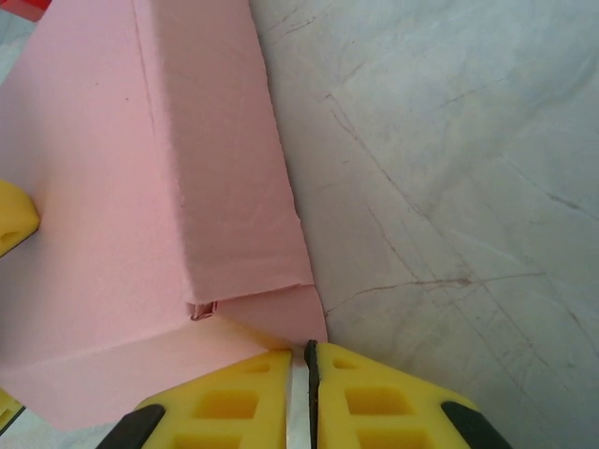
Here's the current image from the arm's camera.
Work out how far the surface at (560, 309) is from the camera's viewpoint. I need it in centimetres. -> 6.7
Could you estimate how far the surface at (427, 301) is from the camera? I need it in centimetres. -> 8.1
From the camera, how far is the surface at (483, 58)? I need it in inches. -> 3.0
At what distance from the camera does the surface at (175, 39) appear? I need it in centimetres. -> 7.9
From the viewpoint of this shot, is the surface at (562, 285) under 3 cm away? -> No.
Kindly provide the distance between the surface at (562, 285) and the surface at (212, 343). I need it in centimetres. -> 6.9
